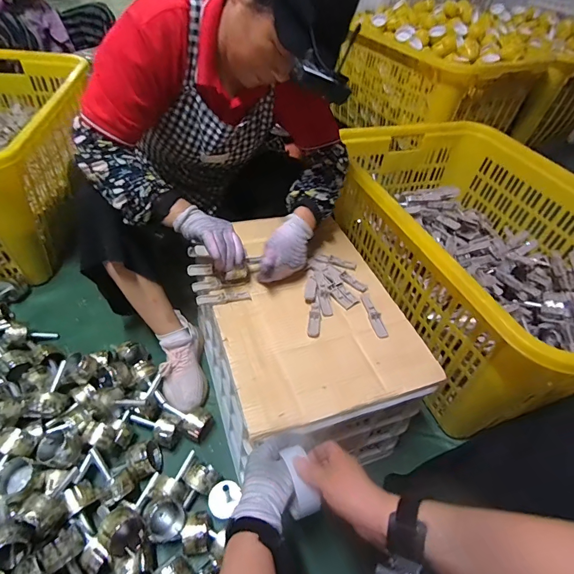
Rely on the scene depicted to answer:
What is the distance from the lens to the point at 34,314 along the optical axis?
3.398 feet

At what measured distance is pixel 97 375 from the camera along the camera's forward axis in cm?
80.6

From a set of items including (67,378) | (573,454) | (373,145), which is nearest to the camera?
(573,454)

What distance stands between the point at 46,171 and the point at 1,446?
2.485 feet

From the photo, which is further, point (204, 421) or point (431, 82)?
point (431, 82)

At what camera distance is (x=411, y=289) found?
85.3cm

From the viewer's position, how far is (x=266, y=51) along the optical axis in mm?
577

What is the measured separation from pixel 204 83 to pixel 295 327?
473 millimetres

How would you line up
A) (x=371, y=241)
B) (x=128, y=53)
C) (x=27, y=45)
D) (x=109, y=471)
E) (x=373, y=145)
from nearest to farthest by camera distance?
1. (x=128, y=53)
2. (x=109, y=471)
3. (x=371, y=241)
4. (x=373, y=145)
5. (x=27, y=45)

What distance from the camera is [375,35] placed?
5.026ft

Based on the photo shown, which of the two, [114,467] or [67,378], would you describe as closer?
[114,467]

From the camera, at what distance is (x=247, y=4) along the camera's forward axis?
0.56 meters

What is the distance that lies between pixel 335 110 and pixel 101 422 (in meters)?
1.78

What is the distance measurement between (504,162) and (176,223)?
3.370 feet

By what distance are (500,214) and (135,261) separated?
1114 millimetres

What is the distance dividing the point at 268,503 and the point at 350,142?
1.01 m

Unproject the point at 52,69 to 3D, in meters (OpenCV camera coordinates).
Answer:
(-0.874, -0.808, 1.390)

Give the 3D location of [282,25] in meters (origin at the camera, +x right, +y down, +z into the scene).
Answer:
(-0.007, -0.384, 0.549)

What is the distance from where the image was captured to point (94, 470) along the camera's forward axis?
0.68m

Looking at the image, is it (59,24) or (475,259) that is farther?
(59,24)

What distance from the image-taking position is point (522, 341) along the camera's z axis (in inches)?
22.12

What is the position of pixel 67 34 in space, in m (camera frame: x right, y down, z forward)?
(-1.019, -1.169, 1.731)

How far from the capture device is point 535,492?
1.279 ft
